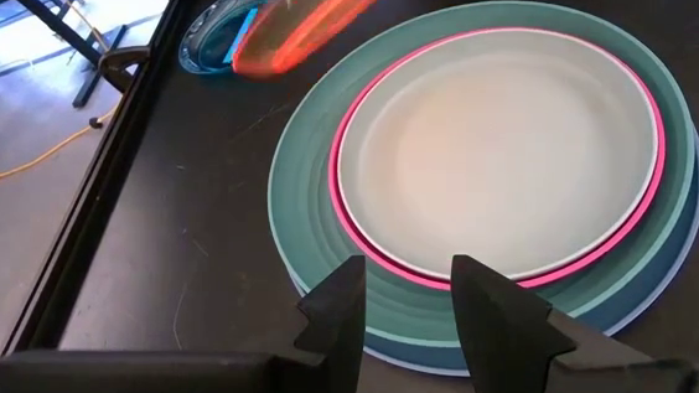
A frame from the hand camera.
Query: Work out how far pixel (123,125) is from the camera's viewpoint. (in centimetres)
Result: 46.7 centimetres
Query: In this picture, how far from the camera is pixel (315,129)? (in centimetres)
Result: 30.3 centimetres
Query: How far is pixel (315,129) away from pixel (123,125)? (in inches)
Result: 11.2 inches
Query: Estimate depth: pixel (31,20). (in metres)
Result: 3.635 metres
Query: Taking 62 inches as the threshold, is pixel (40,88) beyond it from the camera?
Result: Yes
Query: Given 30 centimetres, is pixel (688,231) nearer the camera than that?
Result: Yes
